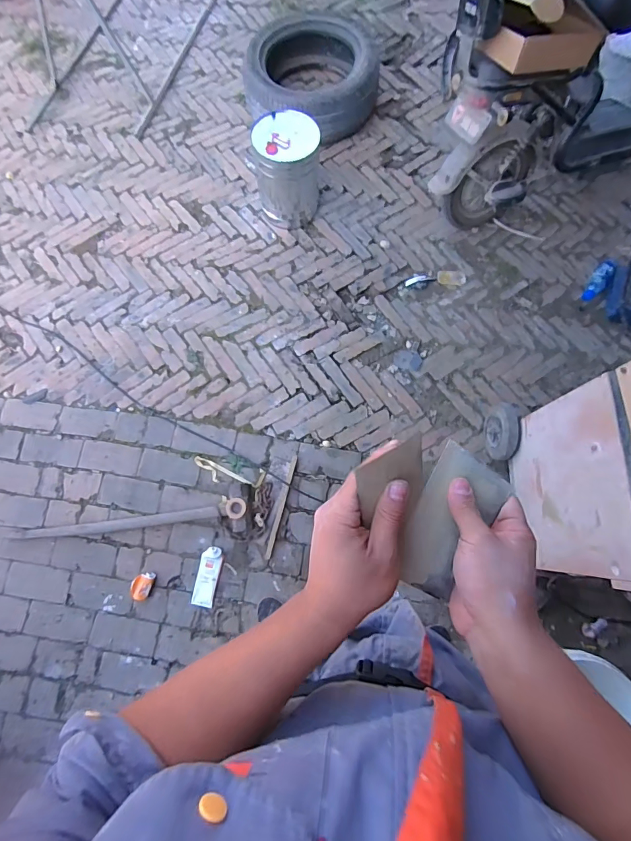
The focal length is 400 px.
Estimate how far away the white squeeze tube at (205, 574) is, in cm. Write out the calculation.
Endpoints: (214, 546), (200, 607)
True size ≈ 21.3 cm
Size in the image = √((214 - 200)² + (607 - 546)²) = 63 px
Distance = focal length · true size / size in the image = 400 · 21.3 / 63 = 135.2 cm
